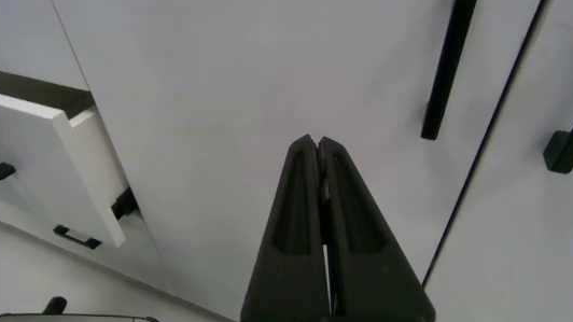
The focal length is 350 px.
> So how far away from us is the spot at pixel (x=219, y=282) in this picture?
Somewhere near 0.571 metres.
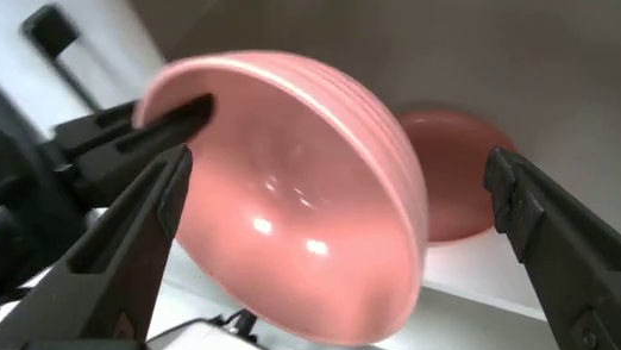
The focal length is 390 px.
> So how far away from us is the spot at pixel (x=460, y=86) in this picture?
Somewhere near 0.445 metres.
